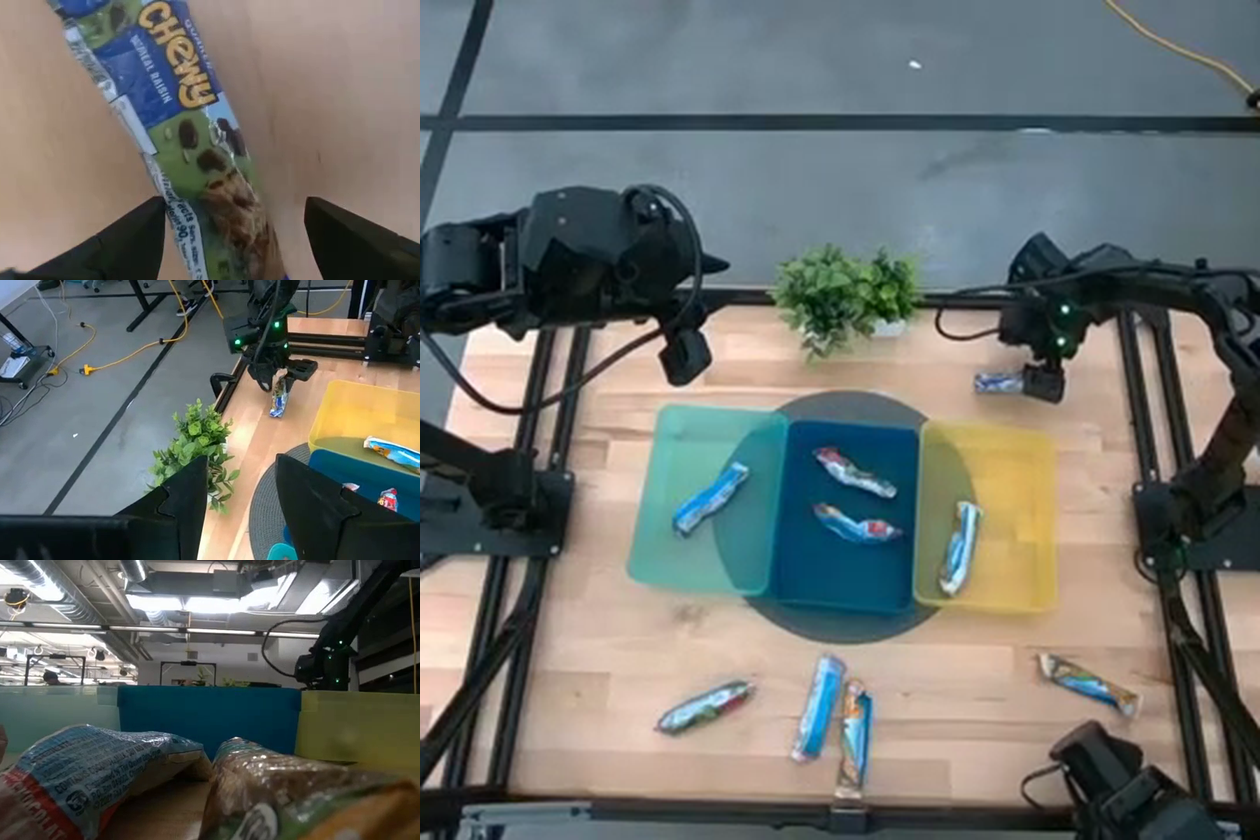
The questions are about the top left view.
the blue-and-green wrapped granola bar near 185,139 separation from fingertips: 3.7 cm
